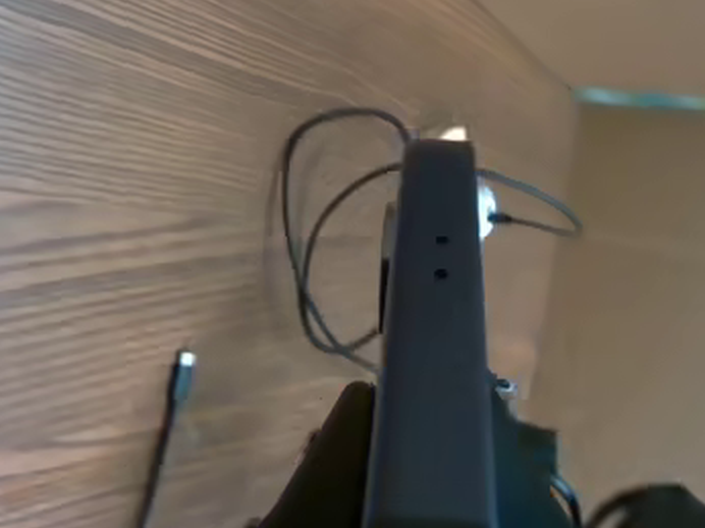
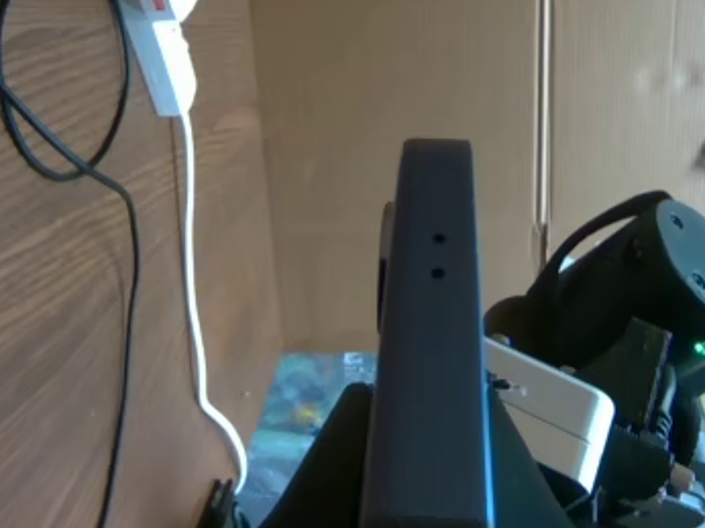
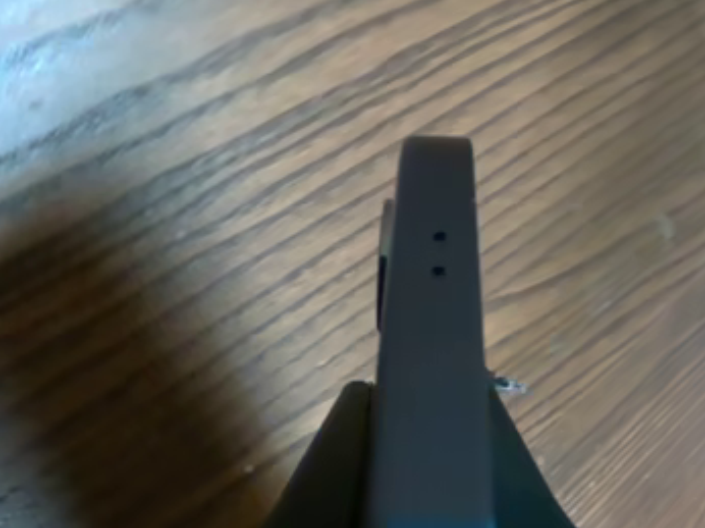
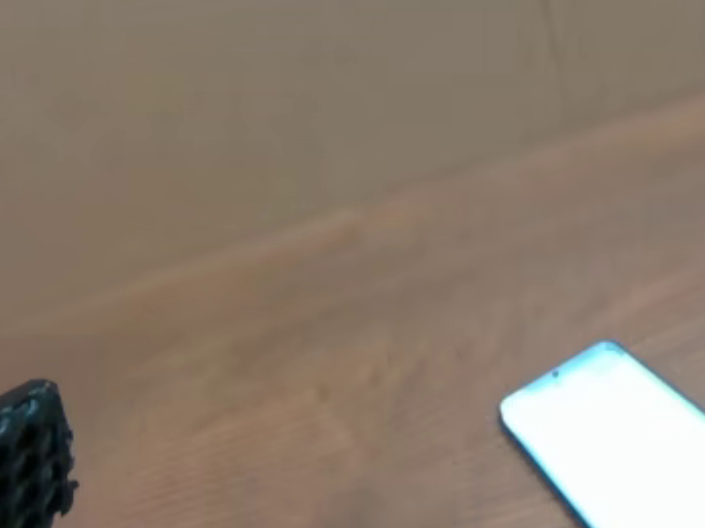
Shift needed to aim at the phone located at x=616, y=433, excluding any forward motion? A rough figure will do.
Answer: It needs 11 cm right and 17 cm down.
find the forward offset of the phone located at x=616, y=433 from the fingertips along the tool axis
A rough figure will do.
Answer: The phone located at x=616, y=433 is 15 cm ahead.
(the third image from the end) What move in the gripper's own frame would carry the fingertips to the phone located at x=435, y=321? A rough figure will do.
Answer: Go 1 cm right, 2 cm up and 0 cm back.
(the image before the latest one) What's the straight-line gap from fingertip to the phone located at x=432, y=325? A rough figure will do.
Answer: I estimate 2 cm.
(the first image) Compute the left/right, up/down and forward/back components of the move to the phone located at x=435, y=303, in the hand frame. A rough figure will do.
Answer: Head 1 cm right, 2 cm up and 0 cm forward.
